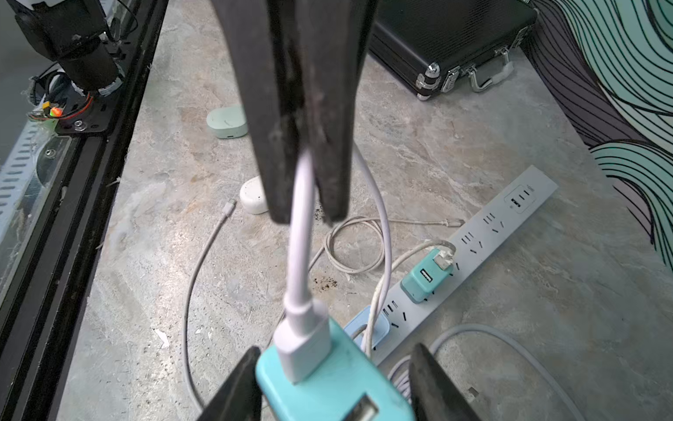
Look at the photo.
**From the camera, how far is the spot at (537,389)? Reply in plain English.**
The distance between the lens and the spot at (537,389) is 32.2 centimetres.

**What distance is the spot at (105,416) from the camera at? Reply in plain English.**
Seen from the camera, the spot at (105,416) lies at a depth of 27.8 centimetres.

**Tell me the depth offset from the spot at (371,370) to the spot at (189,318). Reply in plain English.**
The additional distance from the camera to the spot at (189,318), beyond the spot at (371,370), is 24.6 centimetres.

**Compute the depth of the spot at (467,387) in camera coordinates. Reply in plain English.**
The spot at (467,387) has a depth from the camera of 31.6 centimetres.

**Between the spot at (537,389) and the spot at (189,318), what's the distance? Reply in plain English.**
The actual distance between the spot at (537,389) and the spot at (189,318) is close to 37.3 centimetres.

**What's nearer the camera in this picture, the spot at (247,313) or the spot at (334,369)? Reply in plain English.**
In the comparison between the spot at (247,313) and the spot at (334,369), the closer to the camera is the spot at (334,369).

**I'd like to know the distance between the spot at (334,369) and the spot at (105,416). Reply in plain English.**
Measured in 3D, the distance from the spot at (334,369) to the spot at (105,416) is 32.7 centimetres.

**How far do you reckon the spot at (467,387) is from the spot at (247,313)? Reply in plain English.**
The actual distance between the spot at (467,387) and the spot at (247,313) is close to 24.0 centimetres.

